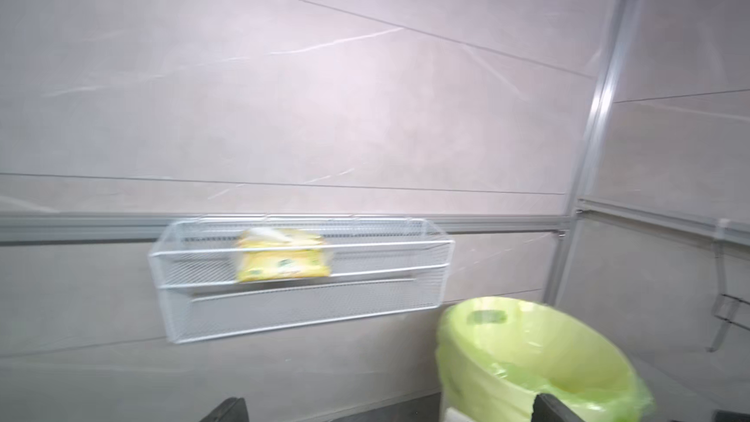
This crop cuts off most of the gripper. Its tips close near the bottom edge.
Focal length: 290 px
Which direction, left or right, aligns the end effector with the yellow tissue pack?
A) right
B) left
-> B)
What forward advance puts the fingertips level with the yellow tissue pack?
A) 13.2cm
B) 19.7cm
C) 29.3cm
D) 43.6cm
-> C)
